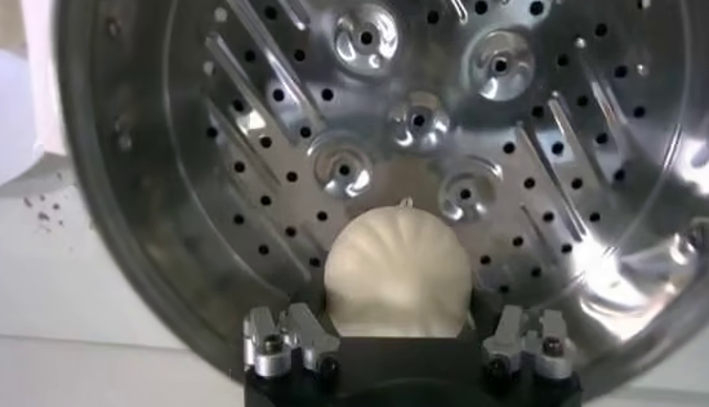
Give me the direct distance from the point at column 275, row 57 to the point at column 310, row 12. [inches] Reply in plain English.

Taking depth into account, the point at column 275, row 57 and the point at column 310, row 12 are 1.2 inches apart.

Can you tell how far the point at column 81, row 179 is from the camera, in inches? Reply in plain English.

The point at column 81, row 179 sits 7.4 inches from the camera.

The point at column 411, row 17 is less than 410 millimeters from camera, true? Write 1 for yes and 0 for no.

1

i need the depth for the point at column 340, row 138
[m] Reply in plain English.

Along the camera's viewing axis, the point at column 340, row 138 is 0.242 meters out.

